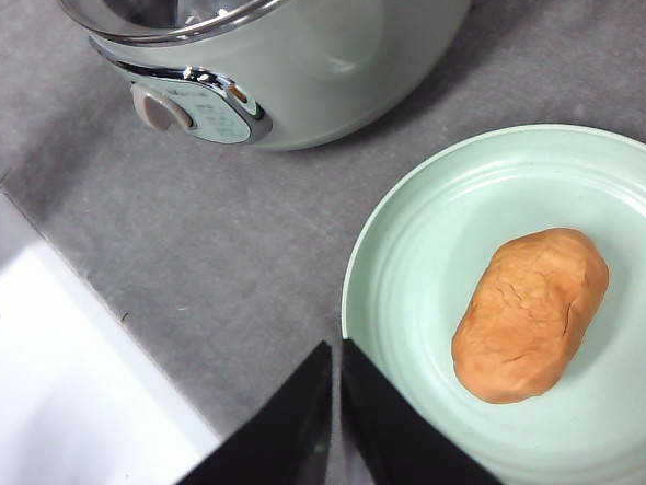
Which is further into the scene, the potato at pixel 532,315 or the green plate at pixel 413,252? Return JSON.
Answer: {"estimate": "green plate"}
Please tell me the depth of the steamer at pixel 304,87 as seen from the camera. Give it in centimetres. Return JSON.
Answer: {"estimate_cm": 26.8}
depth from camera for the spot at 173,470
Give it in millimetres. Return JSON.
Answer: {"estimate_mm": 326}
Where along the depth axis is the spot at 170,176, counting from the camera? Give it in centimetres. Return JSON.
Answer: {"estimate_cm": 39.9}
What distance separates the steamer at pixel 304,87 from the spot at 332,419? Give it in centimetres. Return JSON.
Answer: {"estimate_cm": 19.9}
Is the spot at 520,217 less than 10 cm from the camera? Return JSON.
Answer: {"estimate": false}
